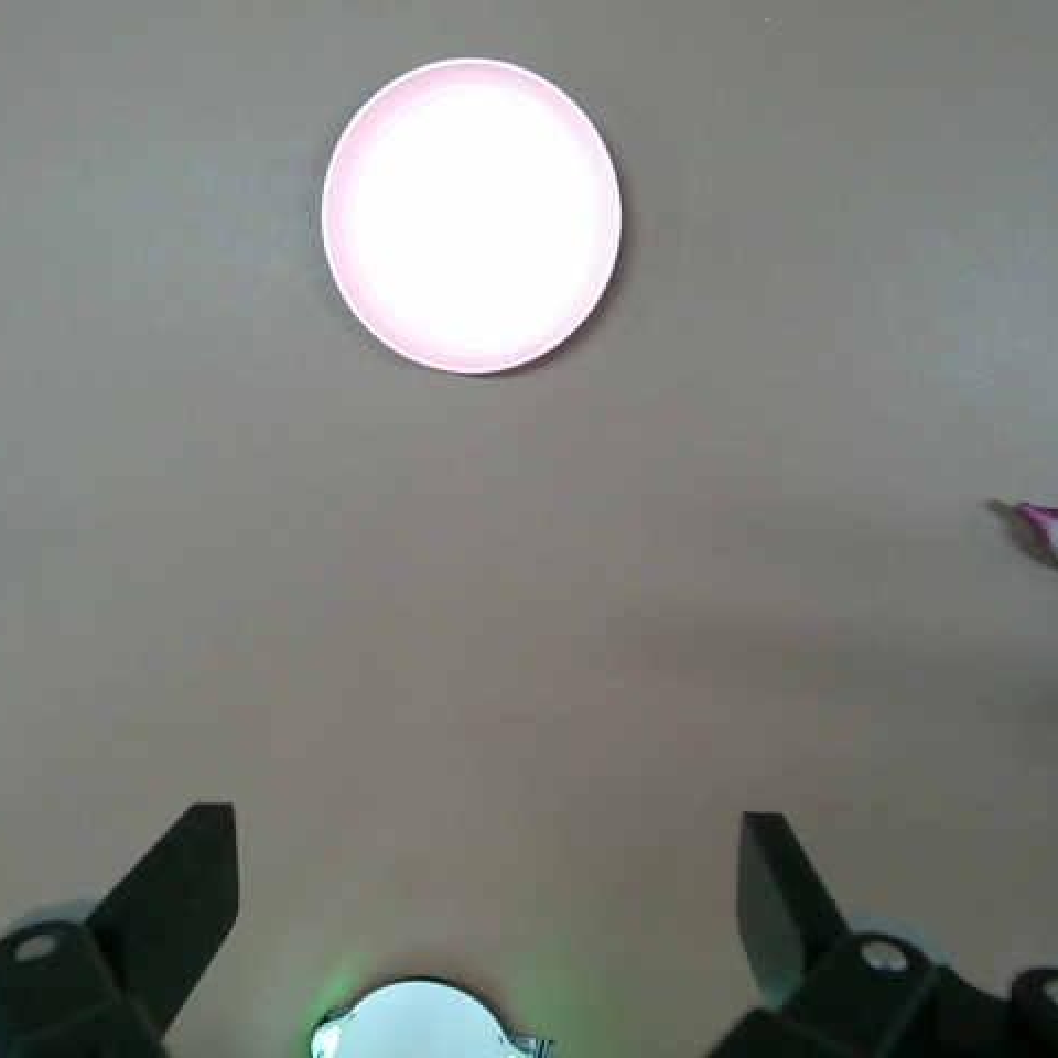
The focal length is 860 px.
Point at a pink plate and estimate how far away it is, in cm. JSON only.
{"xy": [470, 214], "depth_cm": 57.6}
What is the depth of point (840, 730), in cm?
64.6
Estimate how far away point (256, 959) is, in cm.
70.8
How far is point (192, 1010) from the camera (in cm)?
72.1
